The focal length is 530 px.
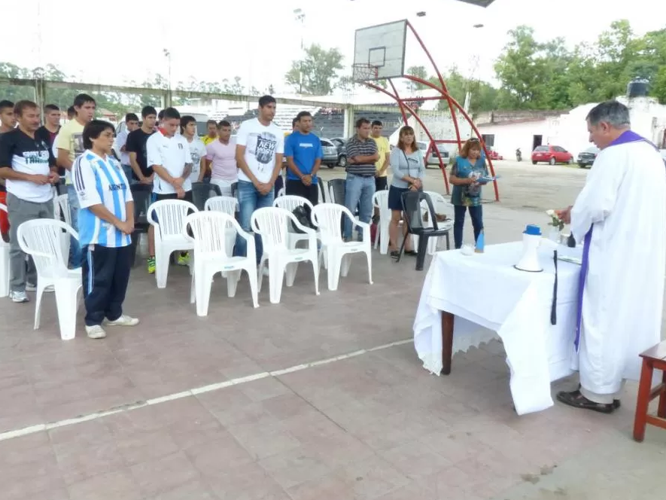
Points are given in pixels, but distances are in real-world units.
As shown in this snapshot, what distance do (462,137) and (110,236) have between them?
32.7 meters

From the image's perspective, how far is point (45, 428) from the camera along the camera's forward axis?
265cm

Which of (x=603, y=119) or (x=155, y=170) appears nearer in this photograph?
(x=603, y=119)

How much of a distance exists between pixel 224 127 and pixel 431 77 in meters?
51.7

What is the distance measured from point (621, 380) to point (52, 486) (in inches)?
114

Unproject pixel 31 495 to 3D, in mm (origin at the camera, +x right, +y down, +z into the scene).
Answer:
(-1222, 997, 2163)

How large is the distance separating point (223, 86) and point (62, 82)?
6558 mm

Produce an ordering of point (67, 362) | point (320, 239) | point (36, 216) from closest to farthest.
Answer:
point (67, 362)
point (36, 216)
point (320, 239)

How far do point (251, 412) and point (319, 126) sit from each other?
26404mm

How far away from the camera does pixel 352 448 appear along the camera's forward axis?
257 cm

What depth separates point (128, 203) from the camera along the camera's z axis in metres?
3.79

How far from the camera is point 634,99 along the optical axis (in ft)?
112

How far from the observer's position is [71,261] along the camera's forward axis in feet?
18.1

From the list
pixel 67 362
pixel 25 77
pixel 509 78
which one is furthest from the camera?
pixel 509 78

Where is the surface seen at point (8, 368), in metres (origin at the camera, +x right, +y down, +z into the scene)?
(-2.01, 0.73, 3.29)

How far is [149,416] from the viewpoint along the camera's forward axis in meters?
2.79

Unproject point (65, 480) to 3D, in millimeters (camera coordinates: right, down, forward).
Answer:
(-1140, 978, 2266)

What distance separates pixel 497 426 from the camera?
283 centimetres

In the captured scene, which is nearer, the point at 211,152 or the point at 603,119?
the point at 603,119

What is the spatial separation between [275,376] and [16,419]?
139cm

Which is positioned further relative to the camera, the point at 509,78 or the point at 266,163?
the point at 509,78

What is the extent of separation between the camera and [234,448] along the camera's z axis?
2.54 metres

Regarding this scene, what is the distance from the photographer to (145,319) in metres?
4.22
